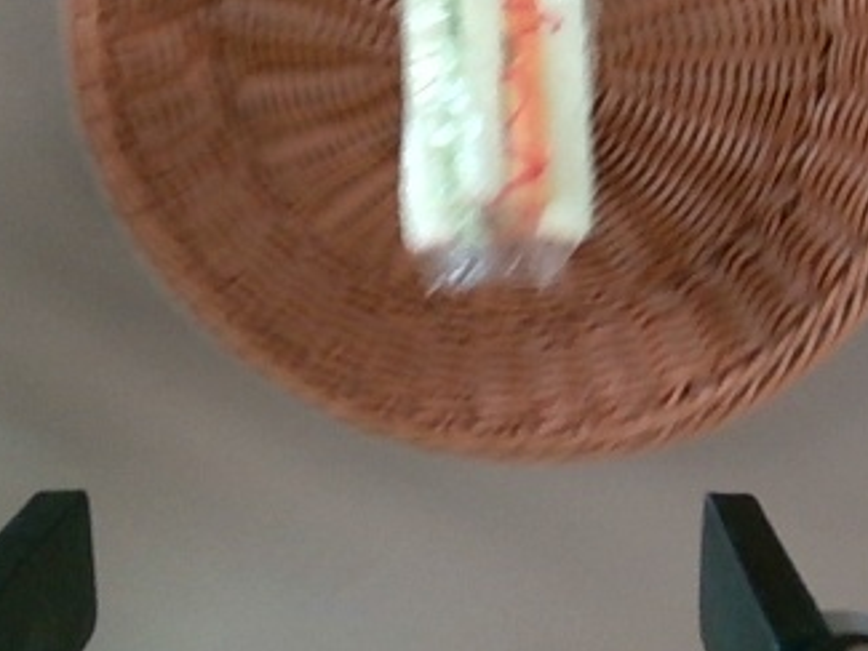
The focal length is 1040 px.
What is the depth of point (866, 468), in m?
0.434
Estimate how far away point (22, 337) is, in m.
0.466
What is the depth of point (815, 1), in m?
0.350
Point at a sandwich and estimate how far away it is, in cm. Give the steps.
Location: (495, 57)
Opposite edges: (401, 30), (594, 30)
Apparent size = 594 - 401 = 193 px
Physical size ~ 5.3 cm
Depth = focal length * physical size / apparent size = 1040 * 5.3 / 193 = 28.6 cm
